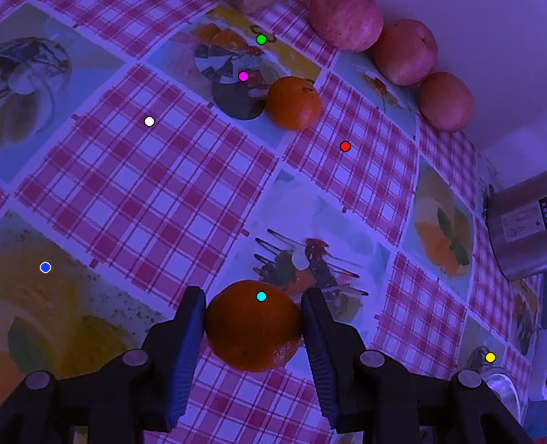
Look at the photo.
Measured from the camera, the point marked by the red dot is 258 mm away.
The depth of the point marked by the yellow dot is 294 mm.
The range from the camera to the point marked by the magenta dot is 230 mm.
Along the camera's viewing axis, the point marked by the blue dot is 137 mm out.
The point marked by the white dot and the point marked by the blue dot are 106 mm apart.
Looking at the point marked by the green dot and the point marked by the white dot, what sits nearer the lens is the point marked by the white dot.
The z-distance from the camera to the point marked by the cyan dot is 109 mm.
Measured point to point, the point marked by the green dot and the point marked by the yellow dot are 405 mm apart.
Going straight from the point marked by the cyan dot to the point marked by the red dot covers 183 mm.
